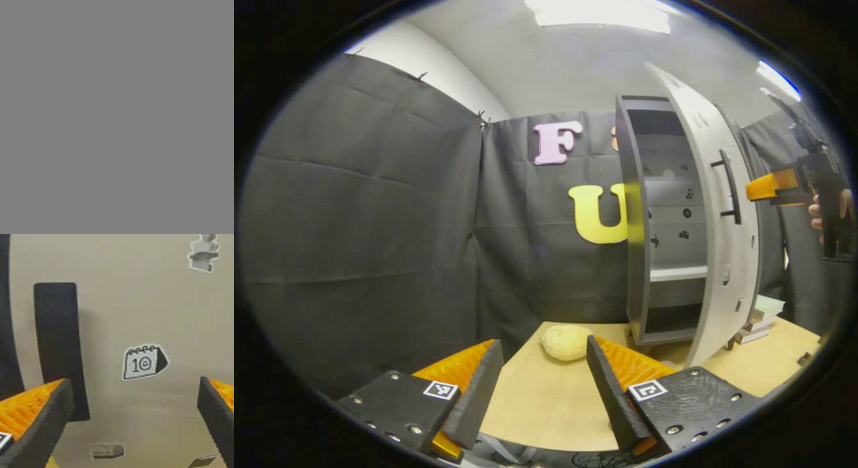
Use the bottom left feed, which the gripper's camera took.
Straight-line distance, the handle at <57, 348> to the stickered door at <164, 303>: 10.6 cm.
Of pixel <40, 250> and the stickered door at <164, 303>, nearest the camera position is pixel <40, 250>.
Measured point to point, pixel <113, 287> and pixel <152, 384> are 10.7 cm apart.
The camera depth at the handle at <57, 348> is 19.0 cm.
